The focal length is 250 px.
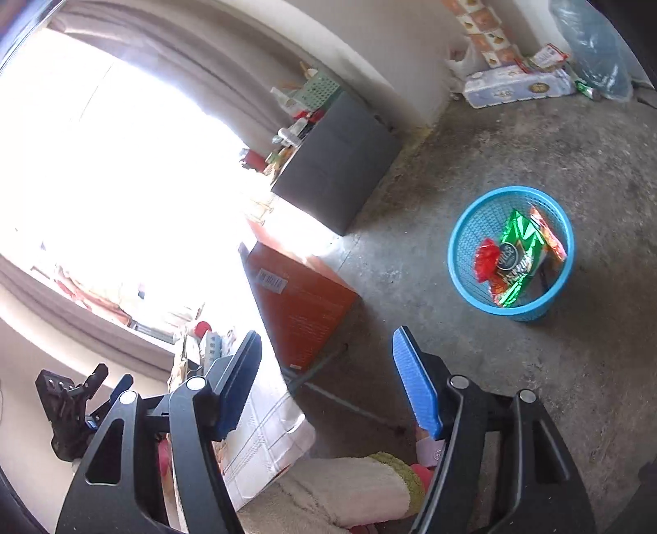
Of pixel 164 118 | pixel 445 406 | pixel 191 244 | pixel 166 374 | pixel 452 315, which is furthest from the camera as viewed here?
pixel 191 244

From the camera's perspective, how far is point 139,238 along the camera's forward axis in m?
2.02

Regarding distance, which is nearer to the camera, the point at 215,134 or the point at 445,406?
the point at 445,406

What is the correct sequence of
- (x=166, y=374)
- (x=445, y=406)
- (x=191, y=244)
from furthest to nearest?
(x=191, y=244) → (x=166, y=374) → (x=445, y=406)

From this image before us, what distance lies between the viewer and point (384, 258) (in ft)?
3.00

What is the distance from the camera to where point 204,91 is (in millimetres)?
907

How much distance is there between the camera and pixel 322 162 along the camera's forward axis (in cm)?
100.5

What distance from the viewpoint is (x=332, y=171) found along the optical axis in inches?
40.92

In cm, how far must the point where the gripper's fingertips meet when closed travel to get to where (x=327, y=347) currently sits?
85.8

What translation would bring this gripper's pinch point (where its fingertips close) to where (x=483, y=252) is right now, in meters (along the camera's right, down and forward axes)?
(0.326, -0.078, 0.319)

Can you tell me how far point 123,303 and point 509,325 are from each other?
7.975 feet

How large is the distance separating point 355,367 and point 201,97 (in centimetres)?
138.1

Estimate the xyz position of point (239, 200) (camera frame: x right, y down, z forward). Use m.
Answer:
(-0.832, -0.698, 2.269)

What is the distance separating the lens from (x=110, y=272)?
158.1cm

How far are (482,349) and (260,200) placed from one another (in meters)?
2.29

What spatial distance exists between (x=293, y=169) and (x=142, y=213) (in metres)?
1.95

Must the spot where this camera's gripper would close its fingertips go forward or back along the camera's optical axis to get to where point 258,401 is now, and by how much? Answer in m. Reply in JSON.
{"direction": "forward", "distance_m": 0.112}

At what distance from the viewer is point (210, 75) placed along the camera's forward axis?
85.9 centimetres

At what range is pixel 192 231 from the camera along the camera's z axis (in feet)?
7.29

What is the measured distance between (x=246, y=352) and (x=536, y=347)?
59.2 cm

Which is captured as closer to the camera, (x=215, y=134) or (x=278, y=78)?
(x=278, y=78)

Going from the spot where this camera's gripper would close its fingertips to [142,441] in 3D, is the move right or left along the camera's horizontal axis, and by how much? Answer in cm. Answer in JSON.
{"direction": "left", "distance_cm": 5.8}

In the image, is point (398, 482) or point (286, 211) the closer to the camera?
point (398, 482)

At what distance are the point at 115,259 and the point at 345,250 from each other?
209.1cm

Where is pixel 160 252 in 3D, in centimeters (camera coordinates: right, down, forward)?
(-167.3, -21.1, 216.9)

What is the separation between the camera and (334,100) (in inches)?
36.92

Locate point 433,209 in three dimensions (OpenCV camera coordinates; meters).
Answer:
(0.379, -0.222, 0.813)
